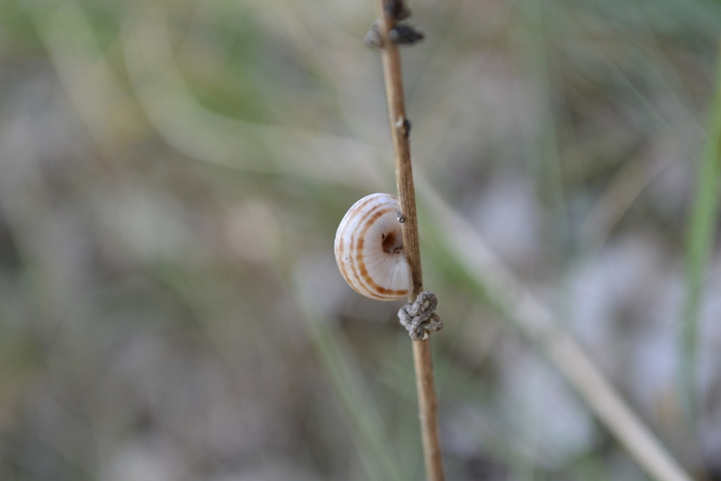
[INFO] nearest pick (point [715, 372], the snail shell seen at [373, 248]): snail shell seen at [373, 248]
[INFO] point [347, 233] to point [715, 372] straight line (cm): 8
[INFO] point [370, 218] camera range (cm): 10
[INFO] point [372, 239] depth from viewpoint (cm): 10
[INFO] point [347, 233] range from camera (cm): 10
